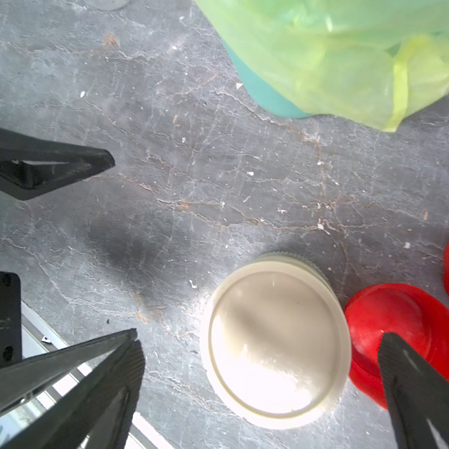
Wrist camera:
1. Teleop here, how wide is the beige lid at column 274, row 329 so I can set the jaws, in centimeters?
7.6cm
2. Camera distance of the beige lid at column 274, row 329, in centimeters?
13.0cm
